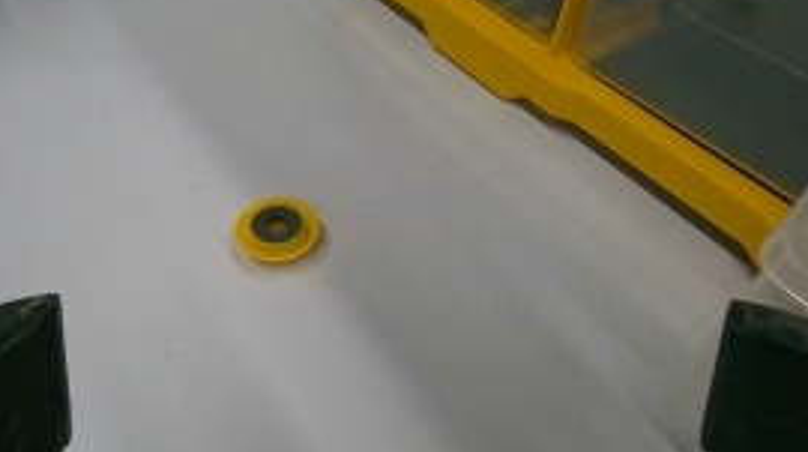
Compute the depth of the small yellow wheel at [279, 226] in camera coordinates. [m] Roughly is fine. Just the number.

0.23

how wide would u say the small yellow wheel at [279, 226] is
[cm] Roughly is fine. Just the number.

3

